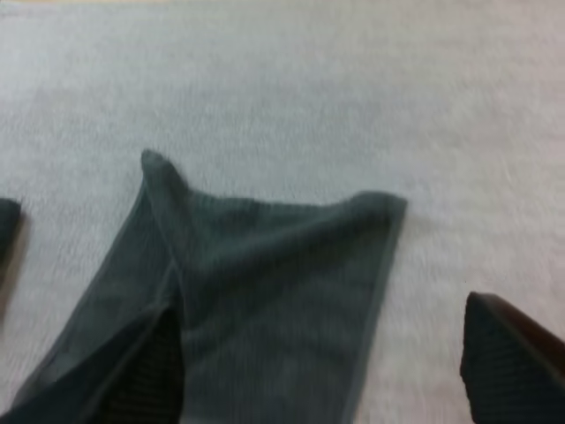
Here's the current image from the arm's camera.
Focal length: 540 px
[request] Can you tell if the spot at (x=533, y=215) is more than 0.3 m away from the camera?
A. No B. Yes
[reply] B
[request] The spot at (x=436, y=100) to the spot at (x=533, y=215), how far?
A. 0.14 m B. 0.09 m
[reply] A
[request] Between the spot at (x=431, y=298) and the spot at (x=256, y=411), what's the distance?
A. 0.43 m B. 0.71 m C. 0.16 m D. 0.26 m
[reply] C
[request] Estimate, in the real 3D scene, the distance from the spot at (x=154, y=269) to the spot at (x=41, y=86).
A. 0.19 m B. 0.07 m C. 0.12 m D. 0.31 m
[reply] D
